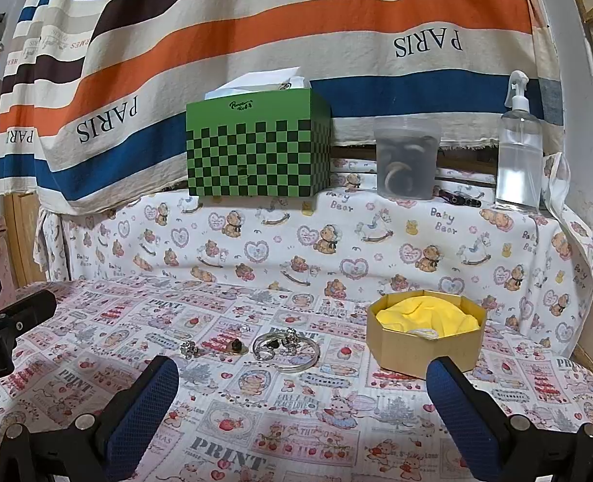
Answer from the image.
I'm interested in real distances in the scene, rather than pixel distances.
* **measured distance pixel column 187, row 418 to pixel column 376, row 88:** 476 mm.
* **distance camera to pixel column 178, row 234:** 441 mm.
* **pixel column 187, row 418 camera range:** 185 mm.
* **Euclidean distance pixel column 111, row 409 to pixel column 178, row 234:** 405 mm.
